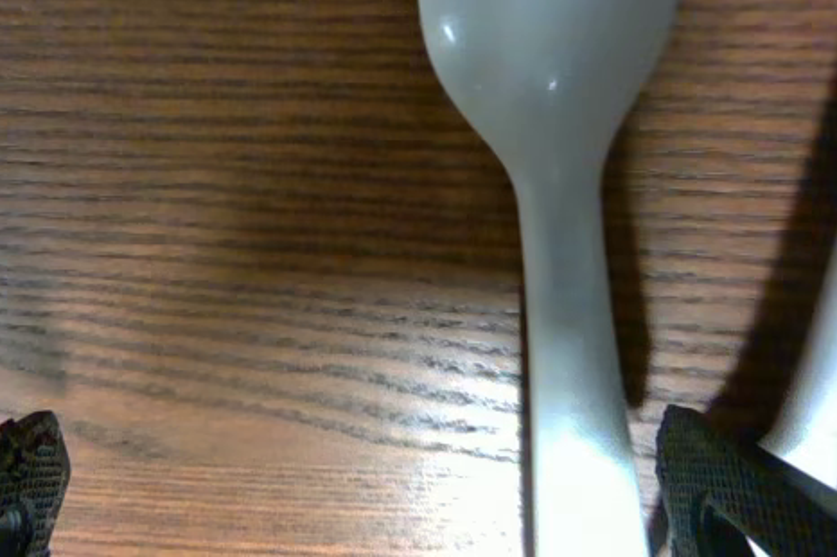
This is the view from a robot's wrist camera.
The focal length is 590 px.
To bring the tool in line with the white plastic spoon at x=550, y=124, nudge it right.
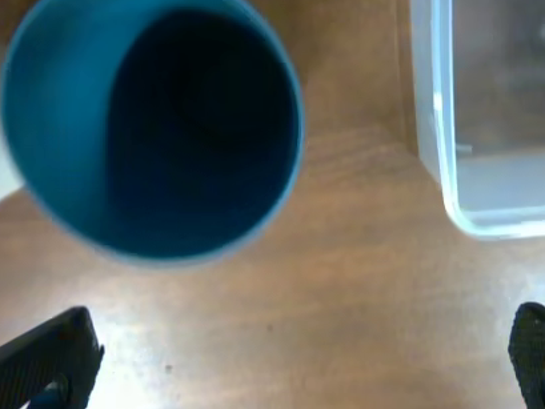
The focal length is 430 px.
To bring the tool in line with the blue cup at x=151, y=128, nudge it left.
